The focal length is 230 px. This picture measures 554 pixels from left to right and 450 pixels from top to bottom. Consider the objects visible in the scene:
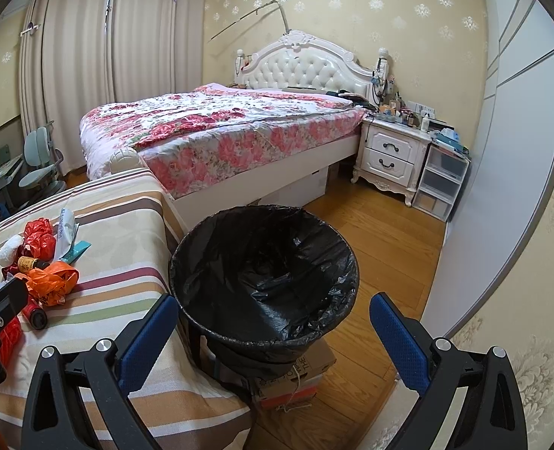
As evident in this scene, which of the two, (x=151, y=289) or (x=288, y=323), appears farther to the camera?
(x=288, y=323)

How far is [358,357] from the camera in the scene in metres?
0.70

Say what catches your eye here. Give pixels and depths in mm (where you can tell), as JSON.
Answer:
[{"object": "wardrobe wall", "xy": [519, 157]}, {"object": "cardboard box", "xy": [292, 378], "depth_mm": 407}, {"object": "black bag", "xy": [264, 274], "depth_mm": 450}]

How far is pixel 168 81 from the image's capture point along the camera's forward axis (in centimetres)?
234.6

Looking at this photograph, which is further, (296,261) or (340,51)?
(340,51)

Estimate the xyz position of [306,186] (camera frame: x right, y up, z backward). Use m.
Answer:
(0.181, 0.233, -1.405)

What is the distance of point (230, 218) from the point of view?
409mm

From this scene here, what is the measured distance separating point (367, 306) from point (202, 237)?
30.75 inches

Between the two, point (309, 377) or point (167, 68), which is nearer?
point (309, 377)

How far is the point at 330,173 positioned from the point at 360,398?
1.48 meters

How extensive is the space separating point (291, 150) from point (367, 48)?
4.897 feet

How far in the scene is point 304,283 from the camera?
37.6 centimetres

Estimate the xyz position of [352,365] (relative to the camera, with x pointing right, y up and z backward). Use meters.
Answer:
(0.265, -0.490, -0.679)

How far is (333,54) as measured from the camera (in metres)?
1.70

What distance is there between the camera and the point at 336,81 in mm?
1809

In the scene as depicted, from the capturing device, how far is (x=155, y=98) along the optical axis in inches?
69.25

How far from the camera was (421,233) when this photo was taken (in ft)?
4.31

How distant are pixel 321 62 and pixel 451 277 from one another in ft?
6.86
